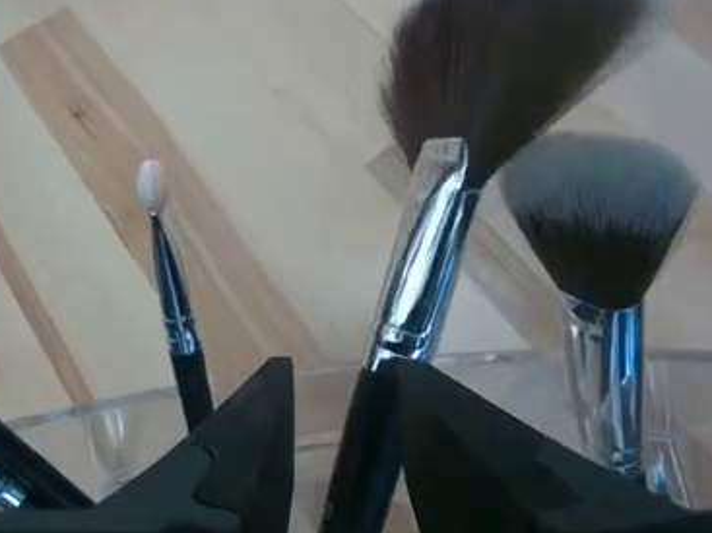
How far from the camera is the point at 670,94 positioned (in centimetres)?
25.4

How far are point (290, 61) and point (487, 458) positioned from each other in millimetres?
222

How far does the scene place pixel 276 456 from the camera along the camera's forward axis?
7.6 cm

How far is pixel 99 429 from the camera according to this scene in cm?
20.2

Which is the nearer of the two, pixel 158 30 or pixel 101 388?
pixel 101 388

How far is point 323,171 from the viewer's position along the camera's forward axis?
241 mm

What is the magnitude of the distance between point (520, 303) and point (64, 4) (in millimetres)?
237

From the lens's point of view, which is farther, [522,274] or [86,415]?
[522,274]

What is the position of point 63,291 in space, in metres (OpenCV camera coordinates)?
(-0.107, 0.009, 0.221)

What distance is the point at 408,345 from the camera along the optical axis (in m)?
0.111

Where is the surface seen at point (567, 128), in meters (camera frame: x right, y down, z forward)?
(0.079, -0.052, 0.250)

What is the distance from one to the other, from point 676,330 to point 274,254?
13.5 centimetres

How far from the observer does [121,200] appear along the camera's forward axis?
0.775 feet

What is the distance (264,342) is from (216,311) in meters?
0.021

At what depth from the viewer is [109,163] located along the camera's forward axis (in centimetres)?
24.3

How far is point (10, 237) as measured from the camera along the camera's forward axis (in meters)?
0.230

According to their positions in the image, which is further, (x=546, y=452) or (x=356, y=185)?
(x=356, y=185)

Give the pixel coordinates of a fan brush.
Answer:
[468,150]
